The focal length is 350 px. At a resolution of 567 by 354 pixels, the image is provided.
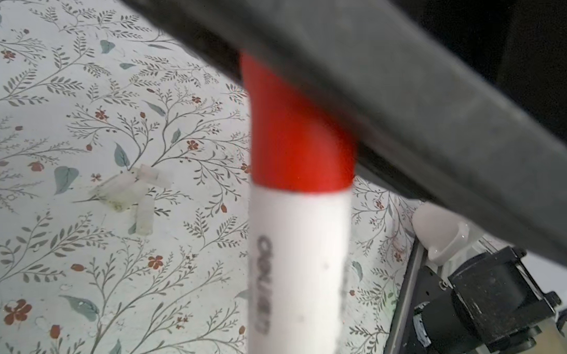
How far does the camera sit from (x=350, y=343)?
37.7 cm

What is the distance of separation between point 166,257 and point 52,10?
371 millimetres

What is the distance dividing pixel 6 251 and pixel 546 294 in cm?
46.5

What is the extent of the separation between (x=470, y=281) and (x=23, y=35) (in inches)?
22.48

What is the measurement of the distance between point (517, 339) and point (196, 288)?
31.3 cm

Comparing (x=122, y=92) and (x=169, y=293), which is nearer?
(x=169, y=293)

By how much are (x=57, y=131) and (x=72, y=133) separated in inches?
0.52

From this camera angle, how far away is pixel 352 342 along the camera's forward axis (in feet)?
1.245

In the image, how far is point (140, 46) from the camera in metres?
0.521

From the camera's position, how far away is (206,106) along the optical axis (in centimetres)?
50.9

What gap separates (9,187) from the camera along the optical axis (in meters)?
0.306

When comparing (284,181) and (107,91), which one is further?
(107,91)

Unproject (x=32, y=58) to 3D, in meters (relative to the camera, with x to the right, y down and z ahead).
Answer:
(-0.287, -0.126, 0.408)

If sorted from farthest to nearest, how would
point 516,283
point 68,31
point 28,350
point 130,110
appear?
point 68,31 → point 130,110 → point 516,283 → point 28,350

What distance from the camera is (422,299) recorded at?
461 millimetres

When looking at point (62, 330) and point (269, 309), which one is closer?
point (269, 309)

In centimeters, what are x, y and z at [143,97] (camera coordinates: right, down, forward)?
(-18.1, -9.5, 45.6)

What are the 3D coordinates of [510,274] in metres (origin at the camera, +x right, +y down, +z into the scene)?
(0.226, 0.091, 0.341)

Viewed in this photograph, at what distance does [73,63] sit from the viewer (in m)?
0.434

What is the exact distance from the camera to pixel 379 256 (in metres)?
0.492

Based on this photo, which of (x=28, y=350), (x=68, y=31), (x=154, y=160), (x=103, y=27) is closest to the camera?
(x=28, y=350)

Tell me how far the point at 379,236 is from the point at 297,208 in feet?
1.624

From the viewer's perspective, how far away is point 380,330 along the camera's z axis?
408 millimetres
